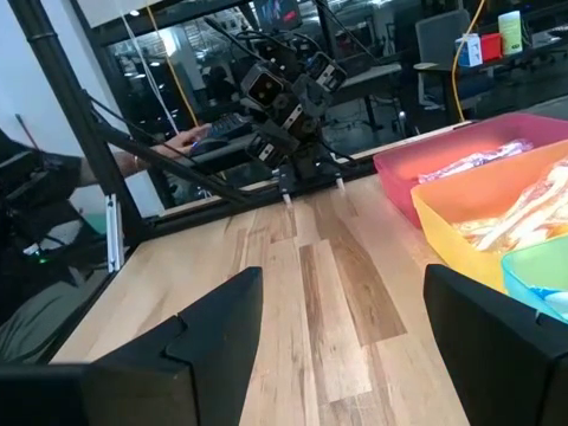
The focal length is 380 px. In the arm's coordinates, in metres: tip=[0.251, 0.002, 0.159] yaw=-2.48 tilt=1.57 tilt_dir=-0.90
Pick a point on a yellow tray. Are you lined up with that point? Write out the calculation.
Yellow tray: at (543, 205)
Going straight down, the gripper lands: below the picture
Error right in the picture ≈ 0.204 m
Error up in the picture ≈ 0.296 m
Picture right, in the arm's axes = (cos(yaw), sin(yaw)) = (cos(-2.48), sin(-2.48)) = (-0.789, -0.614)
Picture up, in the arm's axes = (-sin(yaw), cos(yaw)) = (0.614, -0.789)
Move = error right * picture right + error up * picture up = 0.204 * (-0.789, -0.614) + 0.296 * (0.614, -0.789) = (0.021, -0.359) m
Goal = tip + move = (0.251, 0.002) + (0.021, -0.359) = (0.272, -0.357) m
Length of the move = sqrt(0.021^2 + (-0.359)^2) = 0.360 m
Lined up (within 0.02 m)? 0.360 >= 0.02, so no
